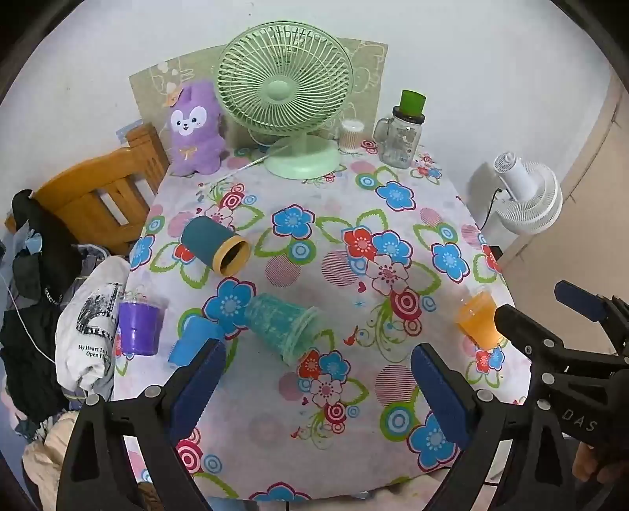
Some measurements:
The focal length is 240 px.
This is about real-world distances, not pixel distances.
Pixel (432, 134) is how far from pixel (401, 352)? A rough figure will do.
63 centimetres.

Quick one: pixel (485, 255) nearer the lens than pixel (401, 352)? Answer yes or no.
No.

How far is pixel (191, 454) from where the picture was taken? A rough figure will do.
22 centimetres.

